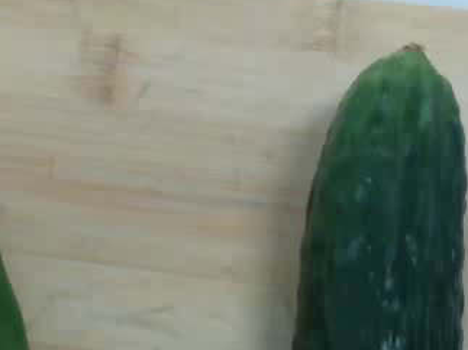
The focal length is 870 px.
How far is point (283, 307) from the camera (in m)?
0.23
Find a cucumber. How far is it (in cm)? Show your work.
Pixel: (381, 307)
Edges: (298, 296), (463, 295)
Span in the image = sqrt((463 - 298)^2 + (296 - 295)^2) = 165 px
Actual span ≈ 3.8 cm
Distance = focal length * actual span / span in the image = 870 * 3.8 / 165 = 20.0 cm
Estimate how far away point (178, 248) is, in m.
0.24
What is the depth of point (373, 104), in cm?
20.8
